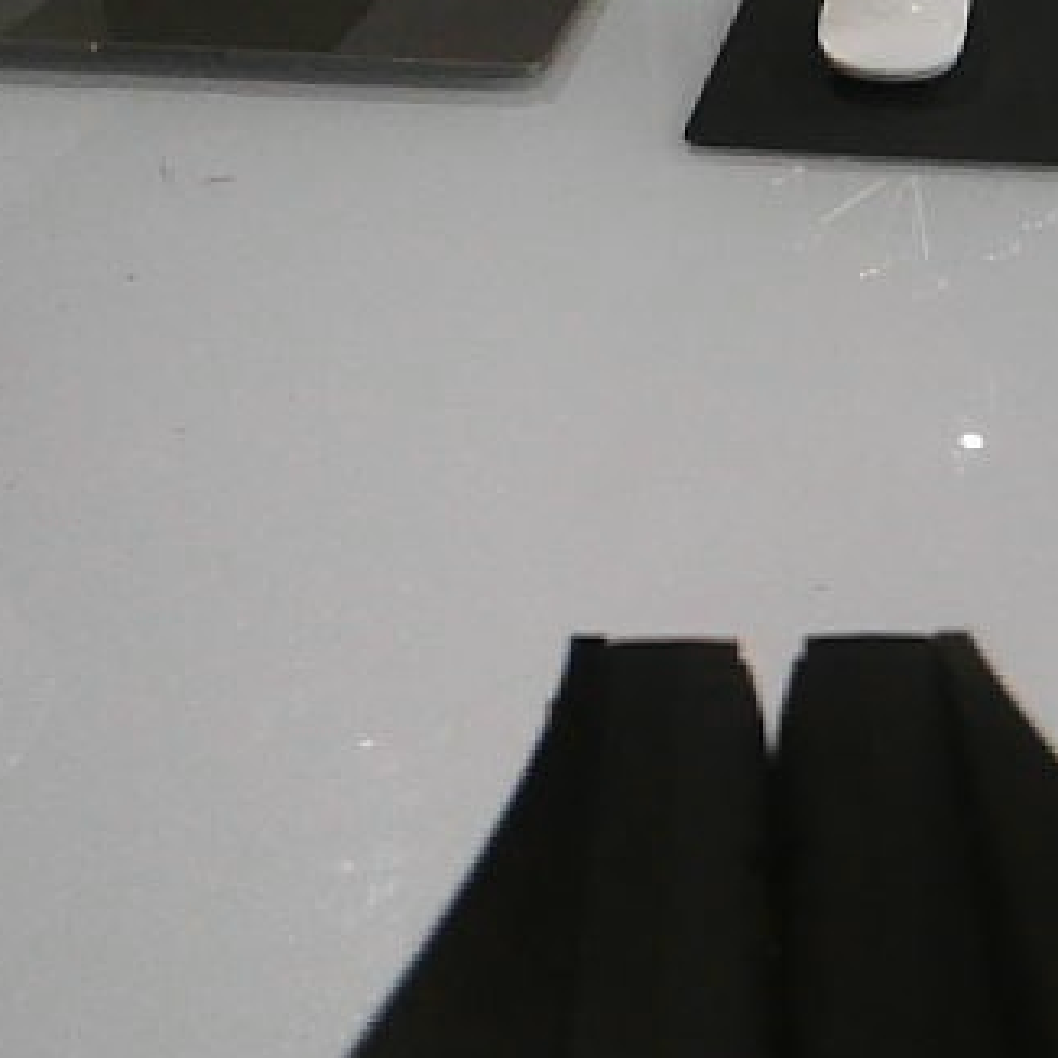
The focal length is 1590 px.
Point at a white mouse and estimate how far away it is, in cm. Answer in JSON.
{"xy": [897, 14], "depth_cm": 62.0}
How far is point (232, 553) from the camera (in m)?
0.386
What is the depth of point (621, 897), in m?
0.085
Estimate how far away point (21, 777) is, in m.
0.327
